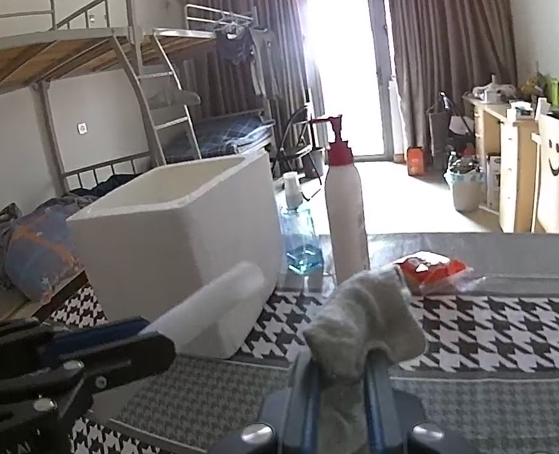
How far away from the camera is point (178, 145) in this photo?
3413 millimetres

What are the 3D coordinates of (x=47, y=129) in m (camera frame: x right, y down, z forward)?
(-1.714, -0.739, 2.303)

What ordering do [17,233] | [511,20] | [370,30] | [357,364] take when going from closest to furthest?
[357,364] < [17,233] < [511,20] < [370,30]

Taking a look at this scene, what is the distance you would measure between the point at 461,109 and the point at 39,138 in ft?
11.543

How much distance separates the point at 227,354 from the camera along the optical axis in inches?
13.61

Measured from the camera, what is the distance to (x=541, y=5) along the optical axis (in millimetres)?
1905

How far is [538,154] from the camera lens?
113.0 cm

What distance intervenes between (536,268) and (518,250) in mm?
53

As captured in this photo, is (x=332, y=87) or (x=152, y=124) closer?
(x=152, y=124)

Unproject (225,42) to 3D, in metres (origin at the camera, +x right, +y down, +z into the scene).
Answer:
(-0.486, -1.501, 2.791)

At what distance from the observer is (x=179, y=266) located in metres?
0.314

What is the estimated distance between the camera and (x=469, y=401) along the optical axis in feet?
0.790

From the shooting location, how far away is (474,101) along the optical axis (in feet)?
8.156

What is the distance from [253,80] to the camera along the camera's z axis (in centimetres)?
338.4

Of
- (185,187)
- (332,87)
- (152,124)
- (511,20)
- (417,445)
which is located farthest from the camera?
(332,87)

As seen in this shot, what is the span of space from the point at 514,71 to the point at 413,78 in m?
1.017

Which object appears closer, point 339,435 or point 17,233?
point 339,435

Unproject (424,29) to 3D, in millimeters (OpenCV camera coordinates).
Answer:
(1295, -1941, 3064)

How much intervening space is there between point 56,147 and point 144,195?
8.128 feet

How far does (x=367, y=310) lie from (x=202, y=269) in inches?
8.52

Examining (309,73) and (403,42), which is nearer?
(403,42)

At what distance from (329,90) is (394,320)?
3.969m

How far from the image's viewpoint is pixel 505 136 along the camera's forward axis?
66.27 inches
